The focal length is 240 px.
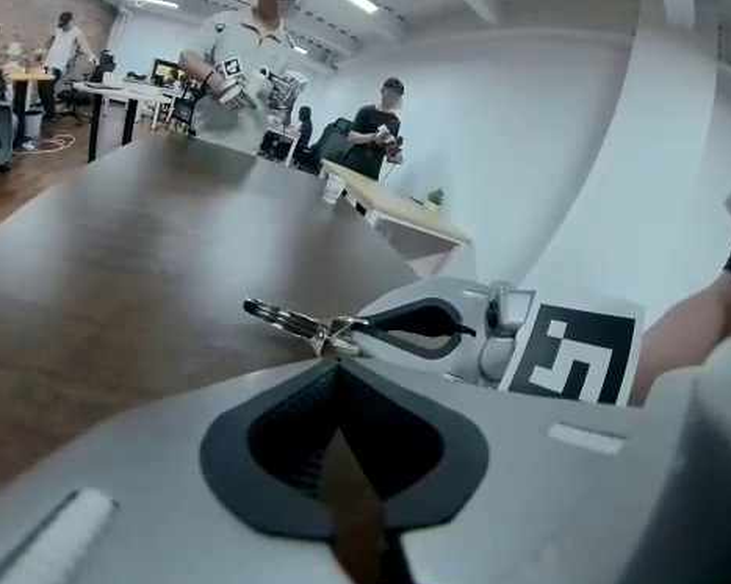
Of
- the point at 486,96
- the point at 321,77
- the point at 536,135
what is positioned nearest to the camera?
the point at 536,135

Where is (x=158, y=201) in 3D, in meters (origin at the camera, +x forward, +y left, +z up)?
(0.307, 0.369, 0.147)

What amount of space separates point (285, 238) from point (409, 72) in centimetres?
317.6

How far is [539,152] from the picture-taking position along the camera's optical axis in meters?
1.273

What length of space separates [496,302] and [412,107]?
293.3 centimetres

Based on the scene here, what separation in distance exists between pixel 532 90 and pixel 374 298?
2.072m

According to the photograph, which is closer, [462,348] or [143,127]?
[462,348]

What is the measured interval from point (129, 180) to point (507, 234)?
1938 mm

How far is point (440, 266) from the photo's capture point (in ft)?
6.394

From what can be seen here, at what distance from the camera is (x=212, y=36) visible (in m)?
0.453

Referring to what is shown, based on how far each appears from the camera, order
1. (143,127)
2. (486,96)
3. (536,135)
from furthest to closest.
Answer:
(143,127) → (486,96) → (536,135)

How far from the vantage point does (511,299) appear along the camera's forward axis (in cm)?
13.7

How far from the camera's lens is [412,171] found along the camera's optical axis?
7.276ft

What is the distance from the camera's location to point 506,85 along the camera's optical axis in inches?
52.29

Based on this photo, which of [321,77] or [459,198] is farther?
[321,77]

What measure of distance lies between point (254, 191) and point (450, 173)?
1.883m

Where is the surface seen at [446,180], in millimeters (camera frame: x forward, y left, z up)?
(1910, -748, 958)

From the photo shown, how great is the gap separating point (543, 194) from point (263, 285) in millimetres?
1762

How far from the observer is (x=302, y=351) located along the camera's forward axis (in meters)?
0.265

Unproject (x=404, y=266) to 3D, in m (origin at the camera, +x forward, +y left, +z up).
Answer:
(0.604, -0.101, 0.063)

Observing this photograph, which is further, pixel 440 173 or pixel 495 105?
pixel 440 173

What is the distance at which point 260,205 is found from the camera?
1.600 ft

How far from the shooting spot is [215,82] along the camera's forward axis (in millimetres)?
496
